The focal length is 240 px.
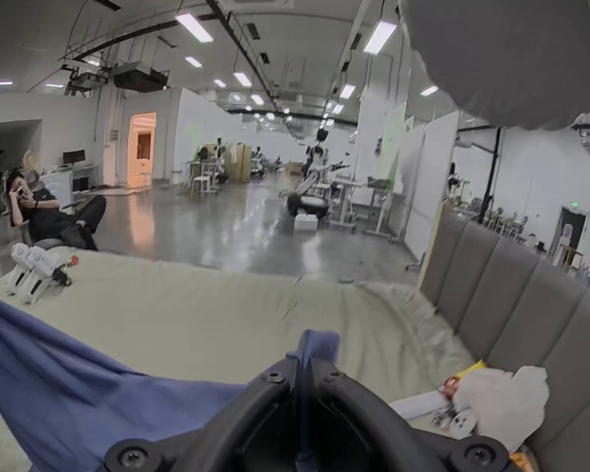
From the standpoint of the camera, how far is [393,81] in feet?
15.640

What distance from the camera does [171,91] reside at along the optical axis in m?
5.531

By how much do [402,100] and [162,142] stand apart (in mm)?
6489

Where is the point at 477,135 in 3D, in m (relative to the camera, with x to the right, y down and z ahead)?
(6.267, -3.726, 6.183)

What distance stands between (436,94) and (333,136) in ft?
11.386

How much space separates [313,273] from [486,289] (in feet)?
5.430

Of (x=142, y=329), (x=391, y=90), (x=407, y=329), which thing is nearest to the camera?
(x=142, y=329)

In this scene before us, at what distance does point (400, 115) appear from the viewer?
3103 millimetres

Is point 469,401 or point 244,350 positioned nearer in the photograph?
point 469,401

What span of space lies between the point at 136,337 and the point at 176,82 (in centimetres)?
801.1

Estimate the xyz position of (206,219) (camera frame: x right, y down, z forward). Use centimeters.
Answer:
(-139.2, -27.4, 355.8)

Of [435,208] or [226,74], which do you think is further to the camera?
[226,74]

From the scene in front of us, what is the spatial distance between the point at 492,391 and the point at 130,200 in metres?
6.062

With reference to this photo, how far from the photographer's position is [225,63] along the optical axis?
562.0 centimetres

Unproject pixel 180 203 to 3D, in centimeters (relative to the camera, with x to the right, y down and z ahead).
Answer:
(-229.3, -68.0, 441.3)

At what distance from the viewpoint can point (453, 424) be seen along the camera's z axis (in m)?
0.309

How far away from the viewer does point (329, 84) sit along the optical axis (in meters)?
6.484

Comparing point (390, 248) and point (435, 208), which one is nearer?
point (435, 208)

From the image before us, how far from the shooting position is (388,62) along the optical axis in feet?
15.185

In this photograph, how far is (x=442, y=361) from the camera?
0.498 m

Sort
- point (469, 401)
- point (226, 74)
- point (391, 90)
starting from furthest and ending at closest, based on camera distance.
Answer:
1. point (226, 74)
2. point (391, 90)
3. point (469, 401)

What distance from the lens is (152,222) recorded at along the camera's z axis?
3.277 metres

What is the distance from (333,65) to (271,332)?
24.722 ft
